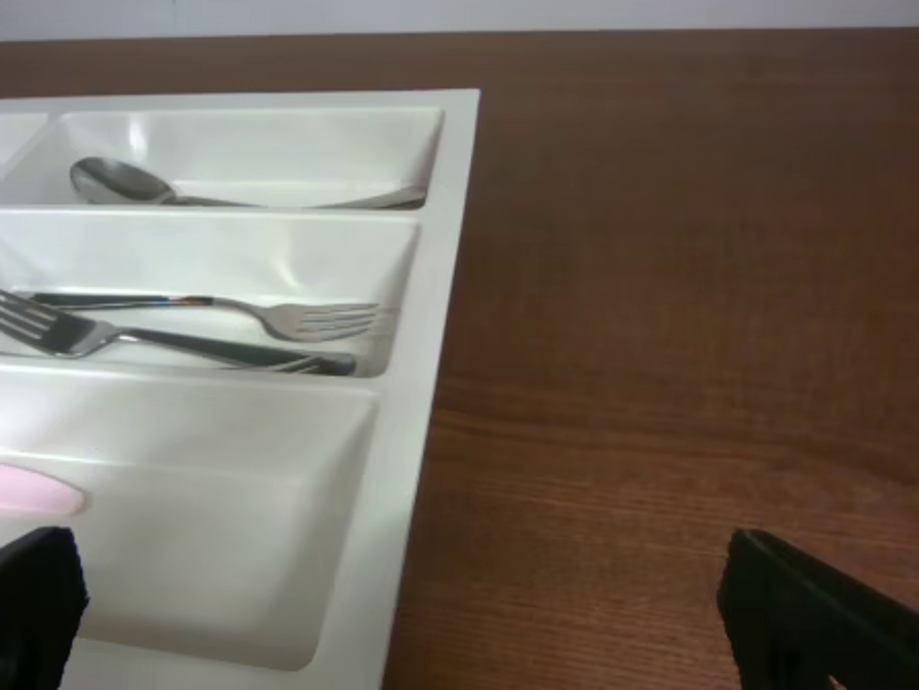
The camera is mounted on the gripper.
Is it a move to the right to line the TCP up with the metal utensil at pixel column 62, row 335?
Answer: no
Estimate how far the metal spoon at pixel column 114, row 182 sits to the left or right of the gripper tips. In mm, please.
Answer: 171 mm to the left
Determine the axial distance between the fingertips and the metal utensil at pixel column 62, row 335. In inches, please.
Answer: about 8.9 in
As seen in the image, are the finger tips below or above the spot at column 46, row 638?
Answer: above
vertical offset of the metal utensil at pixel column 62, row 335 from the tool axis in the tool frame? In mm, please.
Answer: 76 mm down
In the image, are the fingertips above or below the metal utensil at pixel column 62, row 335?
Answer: below
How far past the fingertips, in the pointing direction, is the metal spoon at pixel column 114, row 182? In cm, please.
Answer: about 32.7 cm
